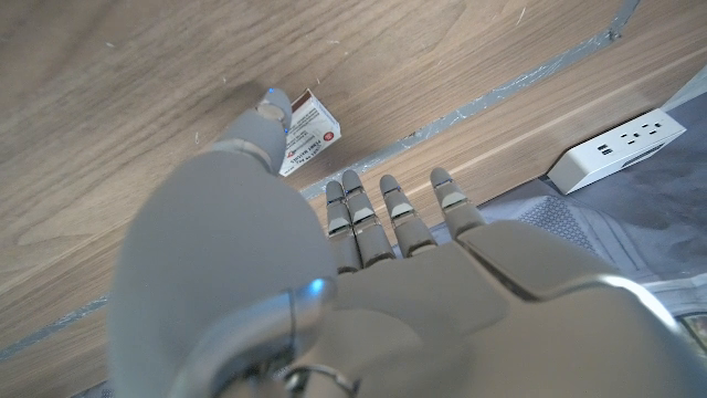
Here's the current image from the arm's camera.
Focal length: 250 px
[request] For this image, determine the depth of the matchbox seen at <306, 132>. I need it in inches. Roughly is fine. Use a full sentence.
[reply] The matchbox seen at <306, 132> lies at roughly 6 in from the camera.
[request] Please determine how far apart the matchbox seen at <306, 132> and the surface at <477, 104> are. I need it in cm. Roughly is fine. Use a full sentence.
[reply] In the real scene, the matchbox seen at <306, 132> and the surface at <477, 104> are separated by 16 cm, point to point.
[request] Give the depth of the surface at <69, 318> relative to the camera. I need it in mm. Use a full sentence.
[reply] Along the camera's viewing axis, the surface at <69, 318> is 274 mm out.
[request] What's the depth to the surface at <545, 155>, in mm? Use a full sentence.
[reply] The surface at <545, 155> appears at a camera distance of 370 mm.
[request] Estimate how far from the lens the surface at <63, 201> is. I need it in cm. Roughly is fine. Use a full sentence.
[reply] The depth of the surface at <63, 201> is 16 cm.
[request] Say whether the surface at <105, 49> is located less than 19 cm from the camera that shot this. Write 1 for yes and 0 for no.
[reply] 1
